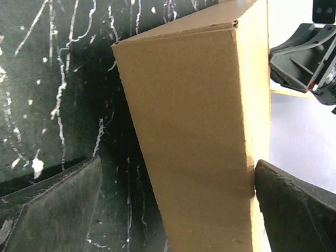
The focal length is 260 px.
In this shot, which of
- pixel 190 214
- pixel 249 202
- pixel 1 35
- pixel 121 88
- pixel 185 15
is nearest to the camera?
pixel 1 35

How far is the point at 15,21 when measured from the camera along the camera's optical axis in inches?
4.45

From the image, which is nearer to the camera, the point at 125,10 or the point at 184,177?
the point at 184,177

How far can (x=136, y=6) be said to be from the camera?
0.19 metres

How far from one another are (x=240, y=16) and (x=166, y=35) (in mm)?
32

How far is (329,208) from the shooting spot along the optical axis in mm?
74

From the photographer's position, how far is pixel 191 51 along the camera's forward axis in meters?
0.11

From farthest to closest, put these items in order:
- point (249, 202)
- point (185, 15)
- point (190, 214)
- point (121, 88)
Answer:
1. point (185, 15)
2. point (121, 88)
3. point (190, 214)
4. point (249, 202)

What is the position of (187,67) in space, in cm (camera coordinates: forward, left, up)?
(11.2, -0.9, 2.5)

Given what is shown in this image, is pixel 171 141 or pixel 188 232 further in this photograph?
pixel 188 232

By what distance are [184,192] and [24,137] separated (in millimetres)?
87

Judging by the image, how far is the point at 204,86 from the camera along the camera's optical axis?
11.3cm

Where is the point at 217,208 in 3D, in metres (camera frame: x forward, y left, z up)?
(0.144, -0.028, -0.047)

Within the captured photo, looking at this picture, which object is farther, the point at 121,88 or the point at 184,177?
the point at 121,88

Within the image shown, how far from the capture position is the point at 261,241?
176mm

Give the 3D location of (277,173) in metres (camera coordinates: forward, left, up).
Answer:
(0.114, -0.050, -0.021)

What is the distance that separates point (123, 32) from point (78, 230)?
0.12 meters

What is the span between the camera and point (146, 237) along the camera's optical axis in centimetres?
20.8

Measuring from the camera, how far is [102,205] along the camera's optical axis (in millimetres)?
163

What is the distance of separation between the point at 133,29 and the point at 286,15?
18.30 inches

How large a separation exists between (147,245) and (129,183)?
0.06 meters

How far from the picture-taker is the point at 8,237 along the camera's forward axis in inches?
2.79

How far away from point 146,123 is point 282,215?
0.08 m
